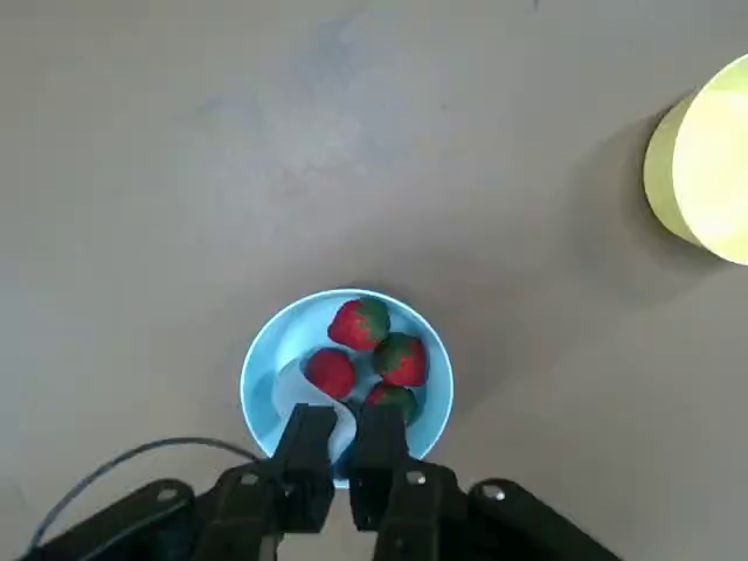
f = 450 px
Width across the strawberry @ x=359, y=326, please. Roughly is fine. Write numbers in words.
Three centimetres

What's the 3D distance the blue bowl @ x=295, y=332 to the yellow bowl @ x=697, y=152? Roughly is fine. Write numbers in words.
Twenty-eight centimetres

camera to the yellow bowl @ x=697, y=152 distance pls
Roughly is fine. Write numbers in words.
Twenty-nine centimetres

Tell me the distance from the camera to the blue bowl @ x=295, y=332. Roughly is fine. Write numbers in words.
Twenty-eight centimetres

depth from camera for the strawberry @ x=359, y=326
Roughly is fine. Write numbers in words.
Twenty-six centimetres

